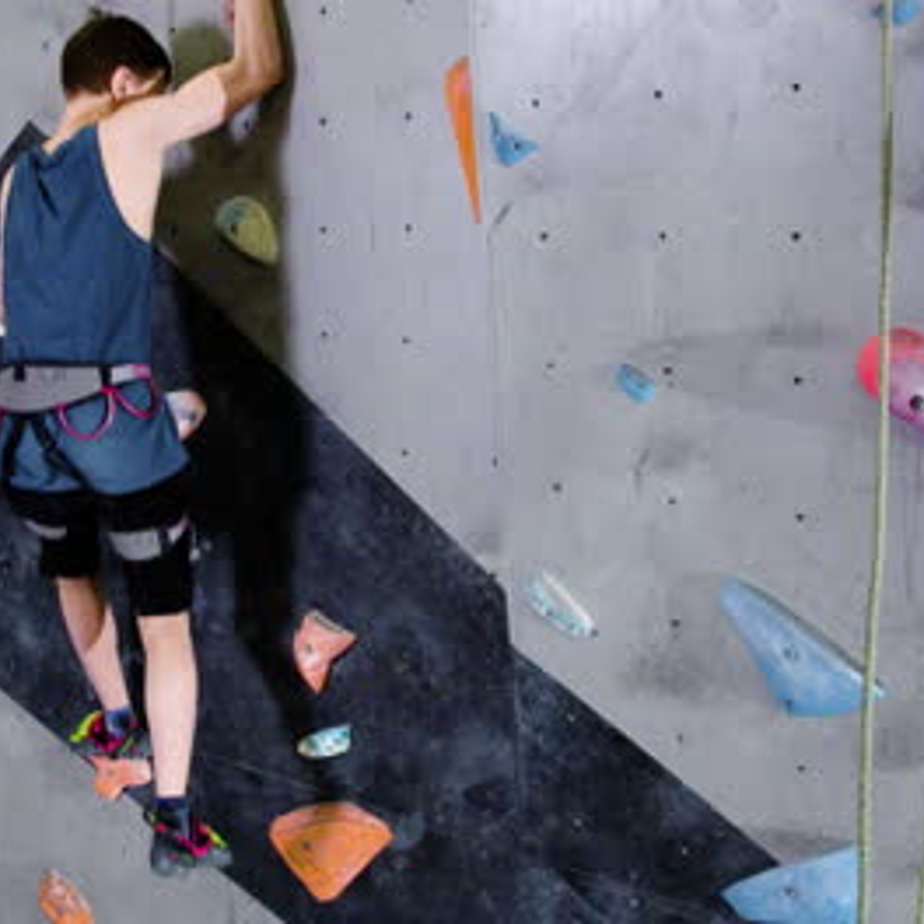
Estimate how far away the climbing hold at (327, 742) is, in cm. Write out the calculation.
Edge pixels: (296, 749), (352, 737)
Real span ≈ 8.6 cm
Span in the image = √((352 − 296)² + (749 − 737)²) = 57 px
Focal length ≈ 1340 px
Distance from the camera = focal length × real span / span in the image = 1340 × 8.6 / 57 = 202.2 cm
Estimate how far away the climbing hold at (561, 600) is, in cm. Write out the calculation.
Edge pixels: (530, 578), (592, 636)
Real span ≈ 11.0 cm
Span in the image = √((592 − 530)² + (636 − 578)²) = 85 px
Distance from the camera = focal length × real span / span in the image = 1340 × 11.0 / 85 = 173.4 cm
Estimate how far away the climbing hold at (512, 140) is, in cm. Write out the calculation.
Edge pixels: (488, 115), (534, 152)
Real span ≈ 7.4 cm
Span in the image = √((534 − 488)² + (152 − 115)²) = 59 px
Distance from the camera = focal length × real span / span in the image = 1340 × 7.4 / 59 = 168.1 cm
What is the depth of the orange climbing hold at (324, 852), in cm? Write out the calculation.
Edge pixels: (311, 897), (386, 821)
Real span ≈ 16.4 cm
Span in the image = √((386 − 311)² + (897 − 821)²) = 107 px
Distance from the camera = focal length × real span / span in the image = 1340 × 16.4 / 107 = 205.4 cm
